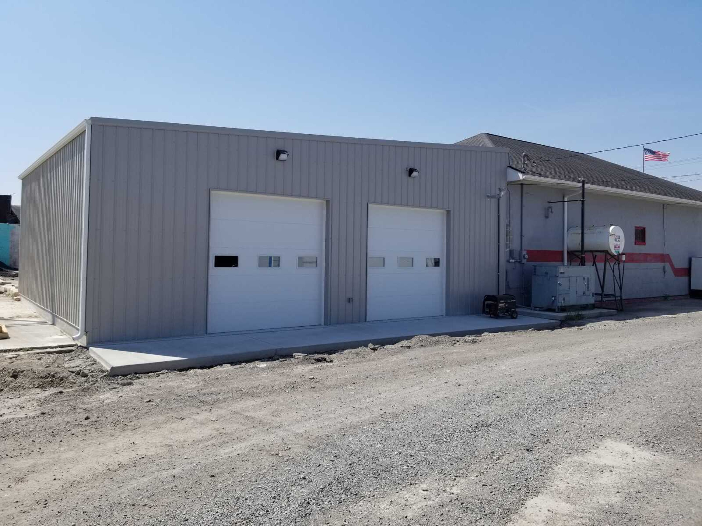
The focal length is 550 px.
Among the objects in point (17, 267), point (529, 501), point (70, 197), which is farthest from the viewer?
point (17, 267)

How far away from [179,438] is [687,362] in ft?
24.1

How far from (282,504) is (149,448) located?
1.65 m

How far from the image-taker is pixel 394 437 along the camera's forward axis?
16.4 ft

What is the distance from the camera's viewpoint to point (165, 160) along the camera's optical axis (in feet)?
31.6

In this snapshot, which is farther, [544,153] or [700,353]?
[544,153]

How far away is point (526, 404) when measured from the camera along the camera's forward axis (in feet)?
19.8

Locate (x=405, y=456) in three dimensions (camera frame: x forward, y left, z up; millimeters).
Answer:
(4551, -450, -1588)

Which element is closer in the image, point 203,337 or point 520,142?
point 203,337

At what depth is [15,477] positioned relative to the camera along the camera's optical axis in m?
4.17

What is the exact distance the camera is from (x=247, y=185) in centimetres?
1055

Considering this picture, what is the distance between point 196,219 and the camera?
32.7 ft

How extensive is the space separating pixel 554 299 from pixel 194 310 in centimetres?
910

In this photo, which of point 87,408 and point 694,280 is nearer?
point 87,408

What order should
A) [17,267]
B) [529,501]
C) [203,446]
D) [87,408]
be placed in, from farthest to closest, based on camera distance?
[17,267], [87,408], [203,446], [529,501]

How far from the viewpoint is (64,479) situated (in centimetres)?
411

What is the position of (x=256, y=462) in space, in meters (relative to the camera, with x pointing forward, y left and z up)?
(4.43, 0.76, -1.60)

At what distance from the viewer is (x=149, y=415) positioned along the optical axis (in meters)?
5.75

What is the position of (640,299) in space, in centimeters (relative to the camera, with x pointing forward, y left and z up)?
(1948, -1015, -129)

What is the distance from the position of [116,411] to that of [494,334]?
797cm

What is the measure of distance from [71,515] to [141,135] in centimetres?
718

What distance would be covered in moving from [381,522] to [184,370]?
5.20 meters

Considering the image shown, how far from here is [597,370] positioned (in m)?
7.72
